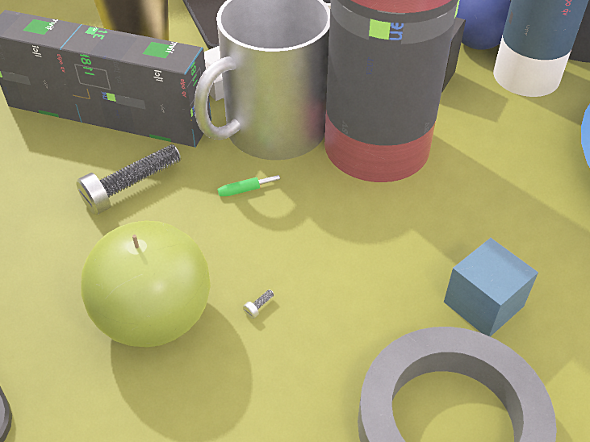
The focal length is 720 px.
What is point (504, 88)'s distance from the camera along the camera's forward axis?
0.652 metres

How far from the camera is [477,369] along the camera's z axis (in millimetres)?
452

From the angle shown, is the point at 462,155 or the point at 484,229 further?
the point at 462,155

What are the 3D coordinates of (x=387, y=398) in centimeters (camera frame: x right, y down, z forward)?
(5.4, 10.4, 42.6)

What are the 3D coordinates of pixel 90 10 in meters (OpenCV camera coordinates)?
(-0.208, -0.215, 0.734)

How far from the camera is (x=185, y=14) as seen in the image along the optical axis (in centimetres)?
72.8

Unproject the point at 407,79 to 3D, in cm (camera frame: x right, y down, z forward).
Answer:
(7.8, -9.8, 49.9)

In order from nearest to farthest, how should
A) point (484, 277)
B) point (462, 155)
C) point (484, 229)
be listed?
point (484, 277), point (484, 229), point (462, 155)

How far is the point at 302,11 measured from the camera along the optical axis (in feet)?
1.881

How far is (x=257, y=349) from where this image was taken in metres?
0.475

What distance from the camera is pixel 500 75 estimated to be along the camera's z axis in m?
0.650

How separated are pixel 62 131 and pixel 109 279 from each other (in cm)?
23.4

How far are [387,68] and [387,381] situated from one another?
20.9 centimetres

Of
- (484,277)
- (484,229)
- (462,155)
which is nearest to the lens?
(484,277)

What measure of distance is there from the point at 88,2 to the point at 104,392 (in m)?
0.450

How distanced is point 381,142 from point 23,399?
0.304m

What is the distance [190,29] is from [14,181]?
241mm

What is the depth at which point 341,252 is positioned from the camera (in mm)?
528

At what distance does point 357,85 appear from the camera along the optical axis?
0.511m

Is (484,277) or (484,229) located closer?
(484,277)

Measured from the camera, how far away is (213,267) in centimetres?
51.9

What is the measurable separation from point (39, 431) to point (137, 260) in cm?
12.1
